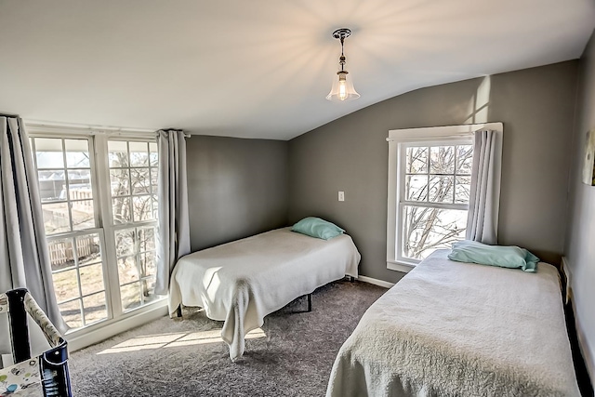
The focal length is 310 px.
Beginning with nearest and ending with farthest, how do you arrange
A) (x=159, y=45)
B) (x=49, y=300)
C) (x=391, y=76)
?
(x=159, y=45) → (x=49, y=300) → (x=391, y=76)

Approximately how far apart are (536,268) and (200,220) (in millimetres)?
3093

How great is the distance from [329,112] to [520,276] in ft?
7.72

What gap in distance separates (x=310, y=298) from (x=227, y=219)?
132 centimetres

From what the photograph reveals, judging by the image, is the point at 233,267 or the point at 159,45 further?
the point at 233,267

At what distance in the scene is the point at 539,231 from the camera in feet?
8.95

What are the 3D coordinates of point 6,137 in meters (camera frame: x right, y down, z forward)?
(-1.87, -0.39, 2.02)

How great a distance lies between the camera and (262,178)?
13.4 ft

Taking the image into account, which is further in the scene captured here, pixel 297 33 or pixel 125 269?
pixel 125 269

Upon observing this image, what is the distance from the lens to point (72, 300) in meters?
2.59

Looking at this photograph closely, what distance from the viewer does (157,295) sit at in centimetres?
308

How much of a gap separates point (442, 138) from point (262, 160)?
2104mm

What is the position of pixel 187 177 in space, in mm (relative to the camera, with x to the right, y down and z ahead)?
(-1137, -221, 3246)

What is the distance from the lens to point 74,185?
2.55 meters

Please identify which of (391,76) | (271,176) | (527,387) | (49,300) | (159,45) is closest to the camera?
(527,387)

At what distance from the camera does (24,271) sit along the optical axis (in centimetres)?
216

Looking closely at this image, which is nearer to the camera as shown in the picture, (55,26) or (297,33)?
(55,26)

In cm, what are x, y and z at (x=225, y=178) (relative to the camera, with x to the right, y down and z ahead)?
(-83, -23, 362)

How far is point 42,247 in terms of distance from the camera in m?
2.23

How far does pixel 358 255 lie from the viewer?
3.82 meters

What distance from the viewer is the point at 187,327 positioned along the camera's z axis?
2906 millimetres

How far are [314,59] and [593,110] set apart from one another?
5.73 feet

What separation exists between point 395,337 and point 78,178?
2.63m
